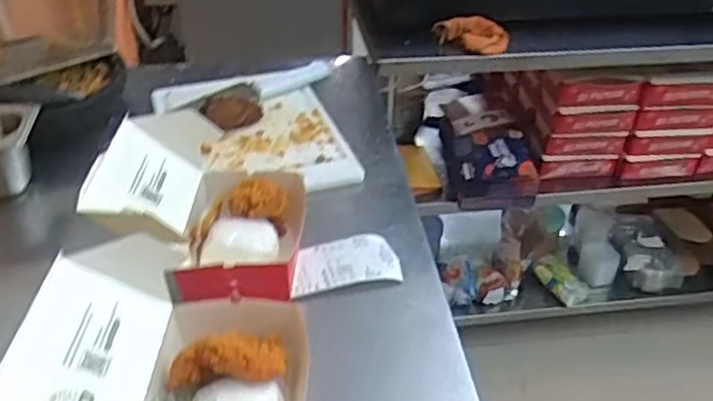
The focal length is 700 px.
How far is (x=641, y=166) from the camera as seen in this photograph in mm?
1582

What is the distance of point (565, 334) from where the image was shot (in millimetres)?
1841

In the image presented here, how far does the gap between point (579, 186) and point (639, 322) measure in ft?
1.615

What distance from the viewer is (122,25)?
2.370m

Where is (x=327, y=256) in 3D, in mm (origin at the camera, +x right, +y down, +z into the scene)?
(-34, 64, 804)

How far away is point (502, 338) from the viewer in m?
1.830

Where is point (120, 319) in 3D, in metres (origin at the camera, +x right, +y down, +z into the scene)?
(-0.211, 0.106, 0.624)

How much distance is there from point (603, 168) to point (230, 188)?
1.021m

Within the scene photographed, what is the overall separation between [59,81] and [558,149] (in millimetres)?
1021

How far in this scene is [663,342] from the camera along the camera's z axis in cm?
184.2

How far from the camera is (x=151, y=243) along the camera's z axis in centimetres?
63.8

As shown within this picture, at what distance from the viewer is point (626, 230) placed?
6.268ft

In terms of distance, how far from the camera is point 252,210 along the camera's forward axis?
2.602 feet

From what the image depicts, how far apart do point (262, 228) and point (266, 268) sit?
8.6 centimetres

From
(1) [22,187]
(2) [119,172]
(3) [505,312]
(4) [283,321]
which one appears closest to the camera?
(4) [283,321]

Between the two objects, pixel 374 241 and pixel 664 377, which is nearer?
pixel 374 241

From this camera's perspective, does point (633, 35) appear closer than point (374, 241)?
No

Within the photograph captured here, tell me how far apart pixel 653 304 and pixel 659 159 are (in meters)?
0.456

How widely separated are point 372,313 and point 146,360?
245 mm

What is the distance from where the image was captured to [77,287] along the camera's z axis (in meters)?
0.623

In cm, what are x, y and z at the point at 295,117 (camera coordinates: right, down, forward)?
(-9.2, -12.7, 106.1)

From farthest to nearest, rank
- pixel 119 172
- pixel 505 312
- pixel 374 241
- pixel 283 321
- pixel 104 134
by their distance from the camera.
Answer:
pixel 505 312, pixel 104 134, pixel 374 241, pixel 119 172, pixel 283 321

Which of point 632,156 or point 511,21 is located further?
point 632,156
